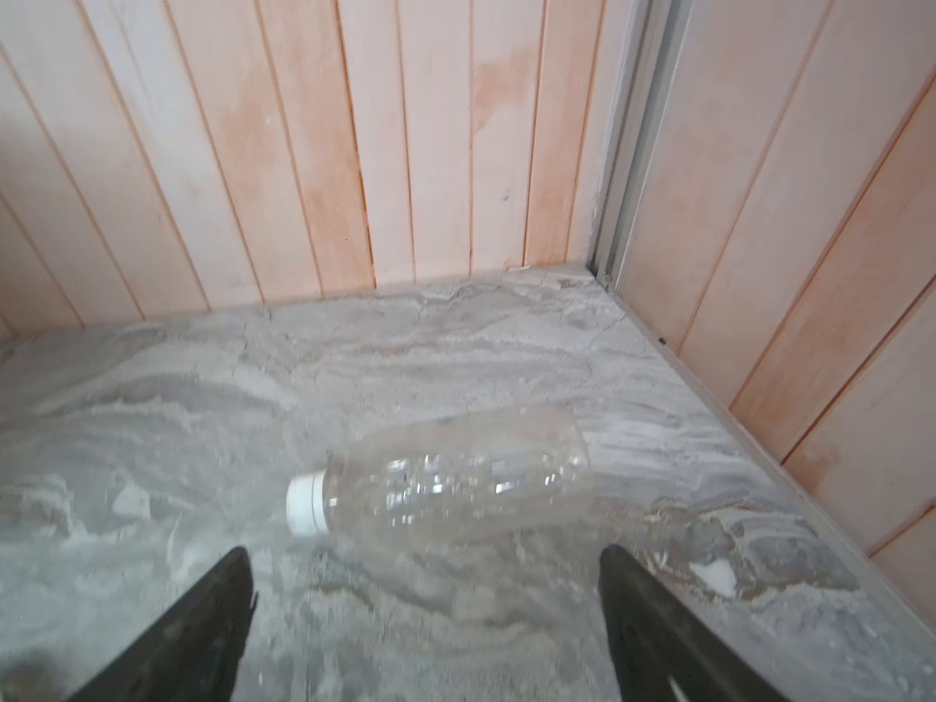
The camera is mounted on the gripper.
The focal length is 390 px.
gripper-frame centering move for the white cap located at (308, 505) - 5.9 cm left, 7.9 cm down
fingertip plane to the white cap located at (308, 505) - 9.0 cm
